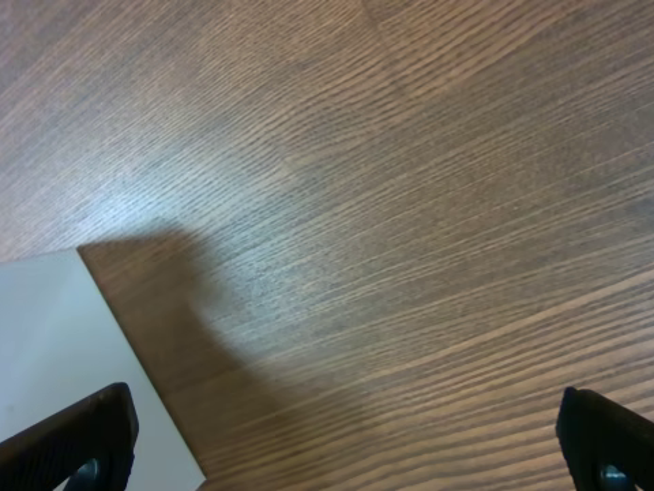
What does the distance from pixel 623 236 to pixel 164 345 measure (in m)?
0.280

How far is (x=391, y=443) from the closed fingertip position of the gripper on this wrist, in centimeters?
18.7

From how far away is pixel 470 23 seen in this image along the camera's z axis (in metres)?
0.203

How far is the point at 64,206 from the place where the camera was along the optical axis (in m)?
0.313

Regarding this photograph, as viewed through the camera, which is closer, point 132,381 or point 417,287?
point 417,287

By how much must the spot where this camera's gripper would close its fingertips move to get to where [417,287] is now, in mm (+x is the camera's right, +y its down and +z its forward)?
(43, -12, 141)

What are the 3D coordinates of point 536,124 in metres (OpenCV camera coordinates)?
(0.099, -0.057, 0.201)

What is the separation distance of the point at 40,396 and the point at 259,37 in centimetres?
22.8

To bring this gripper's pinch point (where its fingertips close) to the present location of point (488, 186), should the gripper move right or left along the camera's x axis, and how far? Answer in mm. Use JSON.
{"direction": "right", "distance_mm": 74}

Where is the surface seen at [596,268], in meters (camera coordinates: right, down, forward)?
(0.130, 0.011, 0.203)

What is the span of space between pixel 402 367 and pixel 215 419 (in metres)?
0.137

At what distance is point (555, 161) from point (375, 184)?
3.49 inches

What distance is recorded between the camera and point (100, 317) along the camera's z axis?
0.304m

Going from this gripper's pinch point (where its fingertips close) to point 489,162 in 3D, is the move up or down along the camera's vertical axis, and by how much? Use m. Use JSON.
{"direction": "up", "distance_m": 0.075}

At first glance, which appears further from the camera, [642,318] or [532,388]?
[532,388]

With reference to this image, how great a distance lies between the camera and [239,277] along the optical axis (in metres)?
0.275

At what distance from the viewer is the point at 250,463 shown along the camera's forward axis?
0.299m

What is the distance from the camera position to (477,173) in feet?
0.704

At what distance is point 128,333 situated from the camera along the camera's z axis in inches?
12.36

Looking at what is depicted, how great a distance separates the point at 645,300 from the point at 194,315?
25.5 cm

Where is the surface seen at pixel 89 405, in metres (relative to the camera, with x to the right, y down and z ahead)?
(-0.043, 0.029, 0.082)

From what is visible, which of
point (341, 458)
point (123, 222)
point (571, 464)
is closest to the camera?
point (571, 464)

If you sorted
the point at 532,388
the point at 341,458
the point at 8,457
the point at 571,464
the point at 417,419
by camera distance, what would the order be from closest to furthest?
the point at 8,457 → the point at 571,464 → the point at 532,388 → the point at 417,419 → the point at 341,458

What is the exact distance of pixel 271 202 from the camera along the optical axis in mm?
257

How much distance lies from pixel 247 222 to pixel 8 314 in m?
0.140

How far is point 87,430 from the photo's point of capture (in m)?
0.081
